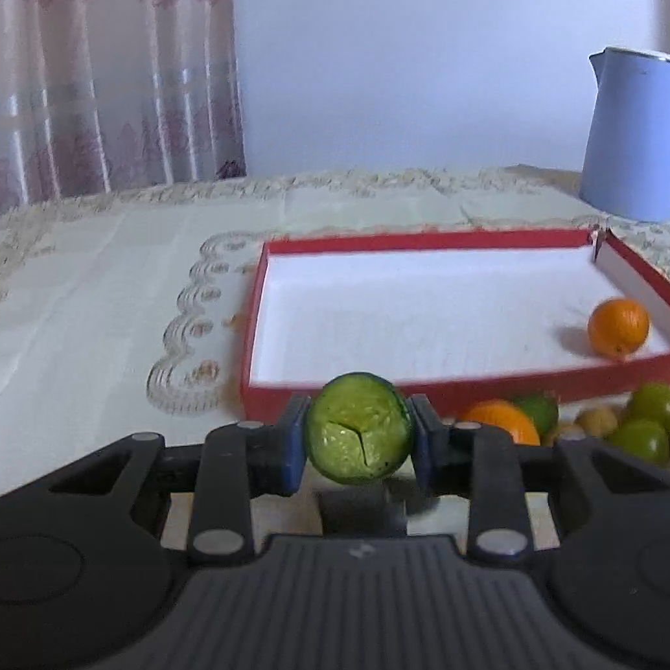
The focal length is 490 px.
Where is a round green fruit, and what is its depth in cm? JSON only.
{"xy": [359, 437], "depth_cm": 12.1}
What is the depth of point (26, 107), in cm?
70.7
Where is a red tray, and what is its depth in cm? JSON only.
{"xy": [504, 385], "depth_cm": 24.2}
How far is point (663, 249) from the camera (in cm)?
47.5
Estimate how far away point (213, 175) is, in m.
1.343
